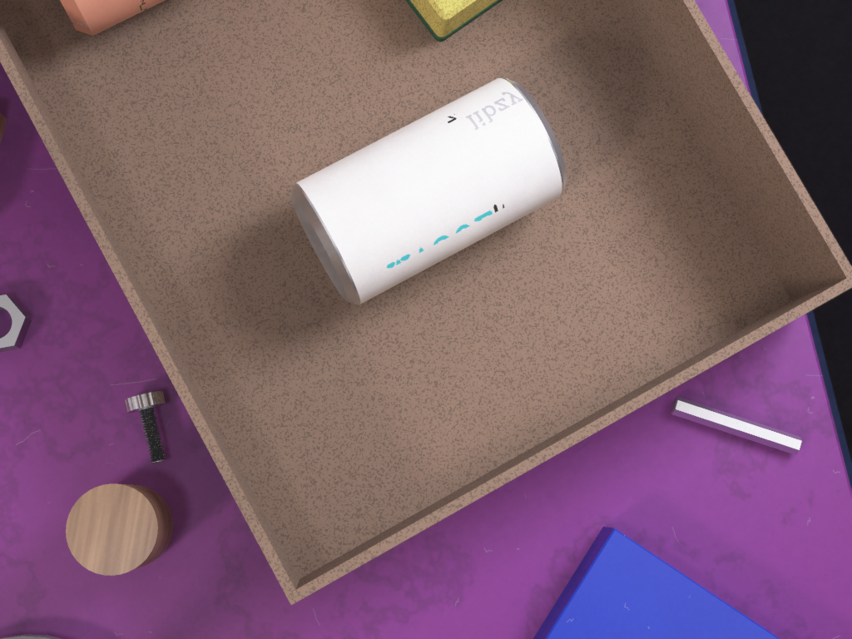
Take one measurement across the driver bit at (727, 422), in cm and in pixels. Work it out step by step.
Real size ≈ 6.9 cm
Opposite edges: (671, 404), (800, 446)
Size in the image = sqrt((800 - 671)^2 + (446 - 404)^2) = 136 px
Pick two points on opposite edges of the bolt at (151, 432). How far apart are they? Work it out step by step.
Real size ≈ 3.4 cm
Opposite edges: (142, 394), (159, 461)
Size in the image = sqrt((159 - 142)^2 + (461 - 394)^2) = 69 px
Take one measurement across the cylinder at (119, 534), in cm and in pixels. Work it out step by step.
Real size ≈ 4.0 cm
Opposite edges: (119, 484), (119, 574)
Size in the image = 574 - 484 = 90 px
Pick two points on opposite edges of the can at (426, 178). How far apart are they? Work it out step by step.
Real size ≈ 6.4 cm
Opposite edges: (401, 128), (463, 248)
Size in the image = sqrt((463 - 401)^2 + (248 - 128)^2) = 135 px
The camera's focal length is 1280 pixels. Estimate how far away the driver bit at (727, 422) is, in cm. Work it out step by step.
Depth = focal length * real size / size in the image = 1280 * 6.9 / 136 = 64.9 cm
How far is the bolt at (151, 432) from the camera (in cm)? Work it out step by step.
Depth = focal length * real size / size in the image = 1280 * 3.4 / 69 = 63.1 cm
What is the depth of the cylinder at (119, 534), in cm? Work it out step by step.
Depth = focal length * real size / size in the image = 1280 * 4.0 / 90 = 56.9 cm
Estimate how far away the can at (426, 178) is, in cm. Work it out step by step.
Depth = focal length * real size / size in the image = 1280 * 6.4 / 135 = 60.7 cm
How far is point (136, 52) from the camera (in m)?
0.660
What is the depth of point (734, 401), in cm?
66.2
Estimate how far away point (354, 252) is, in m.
0.591
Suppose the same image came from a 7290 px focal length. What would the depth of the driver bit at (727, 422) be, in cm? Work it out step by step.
Depth = focal length * real size / size in the image = 7290 * 6.9 / 136 = 369.9 cm
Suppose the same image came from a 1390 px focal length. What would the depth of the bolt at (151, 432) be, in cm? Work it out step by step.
Depth = focal length * real size / size in the image = 1390 * 3.4 / 69 = 68.5 cm
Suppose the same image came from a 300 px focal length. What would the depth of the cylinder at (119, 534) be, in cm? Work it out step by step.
Depth = focal length * real size / size in the image = 300 * 4.0 / 90 = 13.3 cm
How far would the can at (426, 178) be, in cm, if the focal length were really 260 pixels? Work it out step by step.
Depth = focal length * real size / size in the image = 260 * 6.4 / 135 = 12.3 cm
